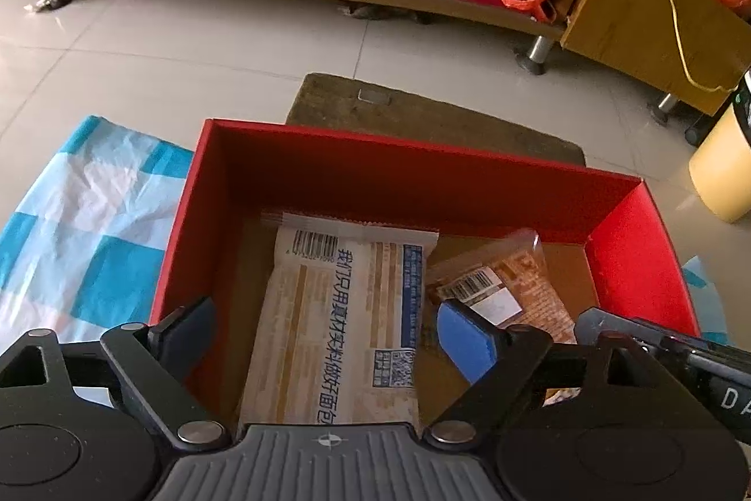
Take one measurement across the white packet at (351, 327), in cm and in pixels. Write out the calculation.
True size ≈ 8.0 cm
Opposite edges: (259, 318), (419, 335)
Size in pixels = √((419 - 259)² + (335 - 318)²) = 161 px
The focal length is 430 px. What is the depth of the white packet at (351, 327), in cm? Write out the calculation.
Distance from the camera = focal length × true size / size in pixels = 430 × 8.0 / 161 = 21.4 cm
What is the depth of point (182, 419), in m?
0.064
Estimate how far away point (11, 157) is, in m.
0.581
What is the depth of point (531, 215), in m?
0.262
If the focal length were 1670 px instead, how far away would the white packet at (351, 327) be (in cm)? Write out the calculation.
Distance from the camera = focal length × true size / size in pixels = 1670 × 8.0 / 161 = 83.0 cm
